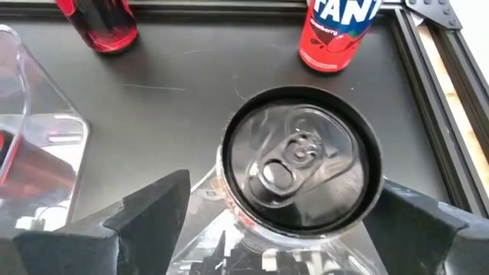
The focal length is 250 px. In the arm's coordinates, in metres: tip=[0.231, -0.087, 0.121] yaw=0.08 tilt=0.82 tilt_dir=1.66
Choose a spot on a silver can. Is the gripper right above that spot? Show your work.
Silver can: pixel (300, 169)
Going straight down, the gripper lands at: (273, 179)
Offset right in the image ≈ 0.006 m
Offset up in the image ≈ -0.007 m (measured in the arm's xy plane; from this camera angle, the point appears above the landing spot)
Image right, in the arm's axes = (cos(yaw), sin(yaw)) = (cos(0.08), sin(0.08)) = (0.997, 0.080)
Image up, in the arm's axes = (-sin(yaw), cos(yaw)) = (-0.080, 0.997)
Move = offset right × image right + offset up × image up = 0.006 × (0.997, 0.080) + (-0.007) × (-0.080, 0.997) = (0.007, -0.006) m
Goal = tip + move = (0.231, -0.087) + (0.007, -0.006) = (0.238, -0.093) m
Length of the move = √(0.007² + (-0.006)²) = 0.009 m
Lined up (within 0.02 m)? 0.009 < 0.02, so yes
